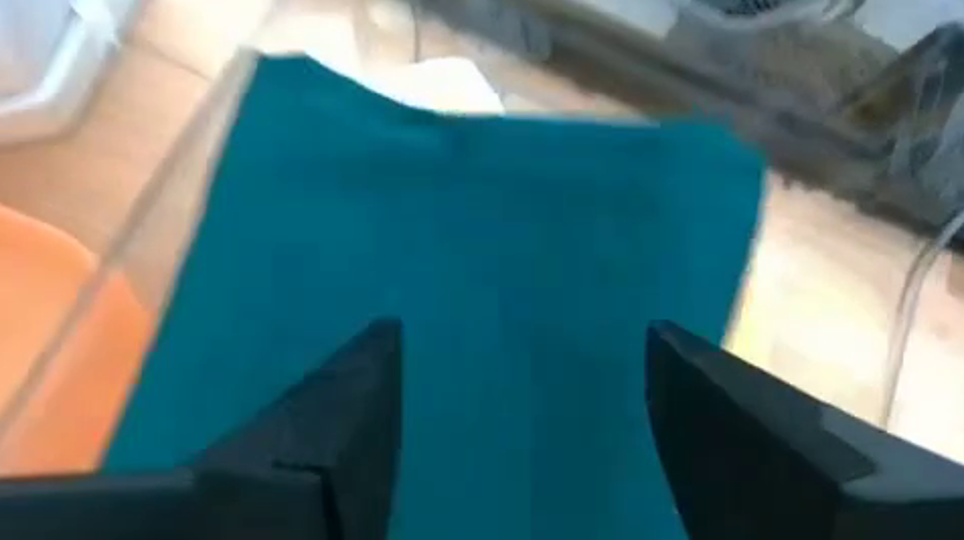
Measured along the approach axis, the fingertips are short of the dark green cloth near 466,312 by 6 cm.
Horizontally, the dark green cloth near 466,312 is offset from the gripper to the left.
